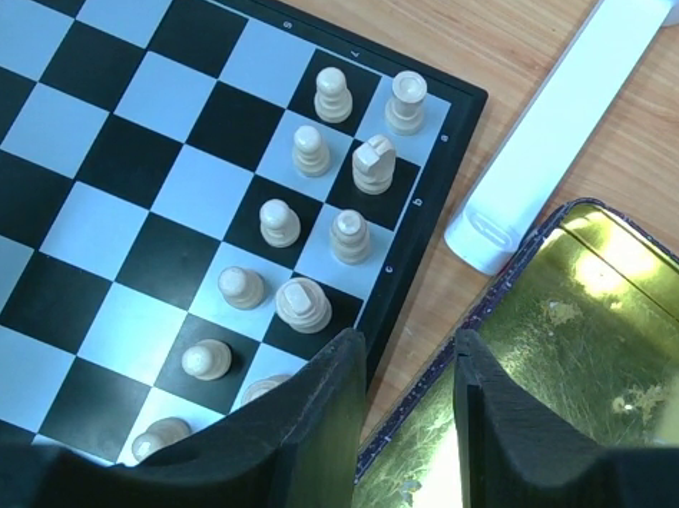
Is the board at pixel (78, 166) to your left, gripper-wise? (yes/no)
Yes.
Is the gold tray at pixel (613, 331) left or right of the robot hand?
Right.
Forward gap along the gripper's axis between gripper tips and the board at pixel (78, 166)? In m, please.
About 0.11 m.
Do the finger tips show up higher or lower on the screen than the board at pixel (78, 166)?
Lower.
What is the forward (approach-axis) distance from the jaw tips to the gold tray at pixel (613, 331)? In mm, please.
About 78 mm.
